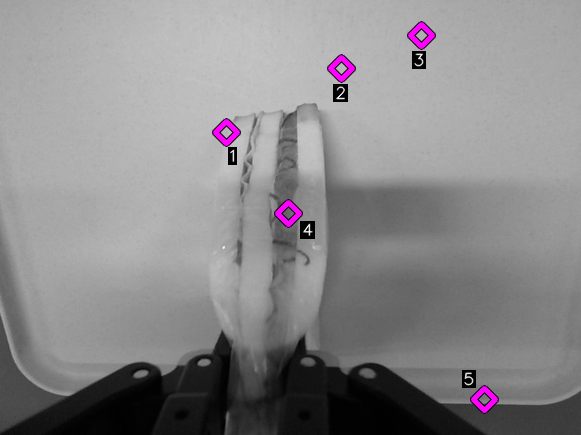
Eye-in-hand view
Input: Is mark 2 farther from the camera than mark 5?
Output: no
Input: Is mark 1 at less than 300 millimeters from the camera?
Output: yes
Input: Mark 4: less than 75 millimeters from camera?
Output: no
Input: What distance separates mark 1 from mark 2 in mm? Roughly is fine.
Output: about 72 millimeters
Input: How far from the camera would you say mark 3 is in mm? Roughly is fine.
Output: about 182 millimeters
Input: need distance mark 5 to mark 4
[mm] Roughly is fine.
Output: about 198 millimeters
